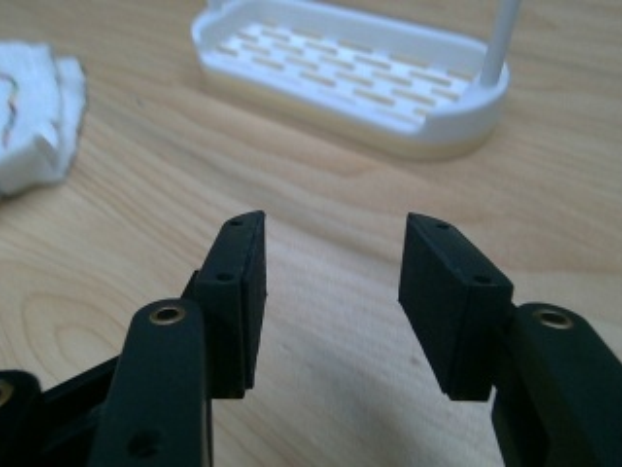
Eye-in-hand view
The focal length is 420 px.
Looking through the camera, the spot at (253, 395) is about 13 cm away.
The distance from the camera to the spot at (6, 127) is 21 cm.
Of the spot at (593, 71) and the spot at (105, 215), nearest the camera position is the spot at (105, 215).
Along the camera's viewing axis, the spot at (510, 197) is 17 cm out.
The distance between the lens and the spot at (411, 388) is 13 cm.
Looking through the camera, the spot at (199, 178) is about 19 cm away.
